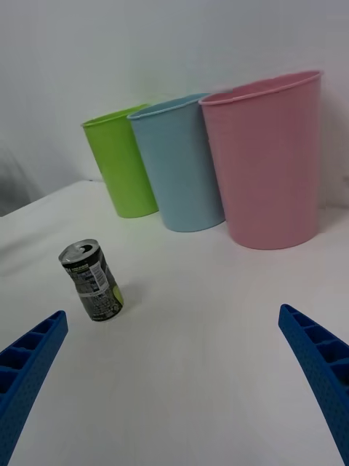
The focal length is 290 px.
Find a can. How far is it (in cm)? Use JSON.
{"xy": [91, 279], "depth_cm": 35.6}
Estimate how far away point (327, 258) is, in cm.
38.4
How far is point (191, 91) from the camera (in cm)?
58.2
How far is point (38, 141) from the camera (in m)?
1.24
